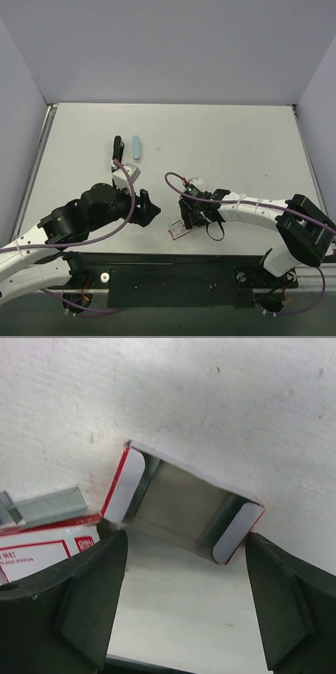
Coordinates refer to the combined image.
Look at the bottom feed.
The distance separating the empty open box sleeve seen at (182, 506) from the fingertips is 0.8 in.
